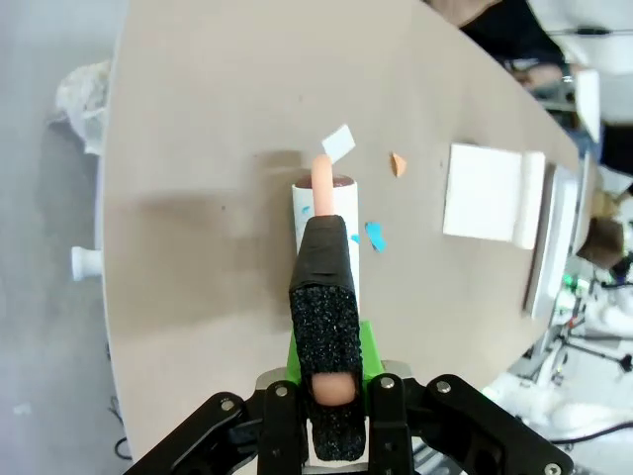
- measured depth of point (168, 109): 180 millimetres
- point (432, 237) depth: 386 millimetres
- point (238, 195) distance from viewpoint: 223 millimetres
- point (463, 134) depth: 388 millimetres
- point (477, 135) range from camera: 412 millimetres
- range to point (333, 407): 105 millimetres
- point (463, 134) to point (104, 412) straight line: 1117 millimetres
